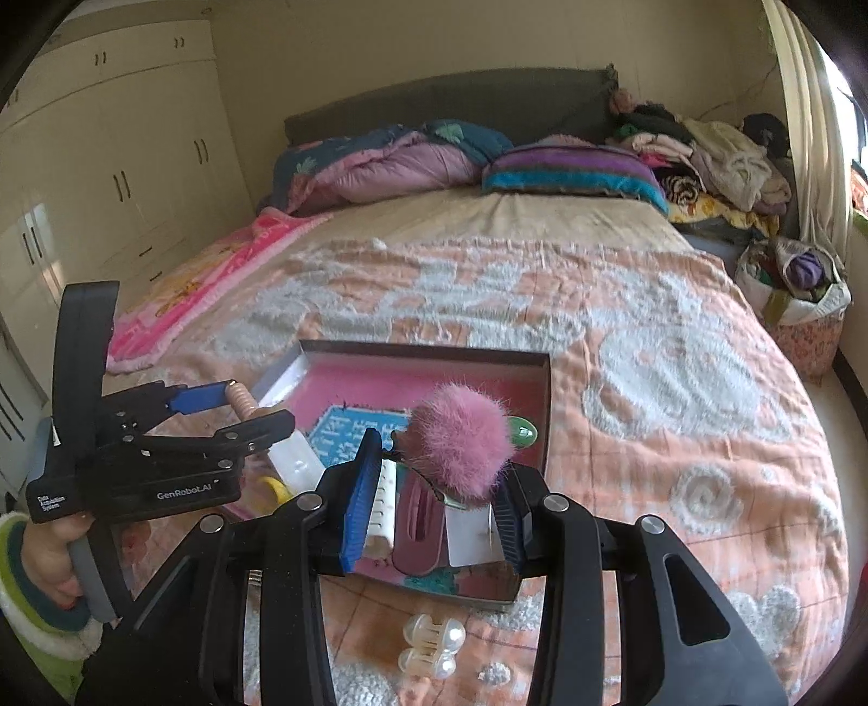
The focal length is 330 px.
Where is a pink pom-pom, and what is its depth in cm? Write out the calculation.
Location: (456, 442)
Endpoints: (434, 485), (483, 394)
Apparent size = sqrt((483 - 434)**2 + (485 - 394)**2) = 103 px
Actual size ~ 3.5 cm
Distance from the camera = focal length * actual size / apparent size = 330 * 3.5 / 103 = 11.2 cm
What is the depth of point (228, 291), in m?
0.734
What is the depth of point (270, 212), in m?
1.168
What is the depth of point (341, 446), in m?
0.296
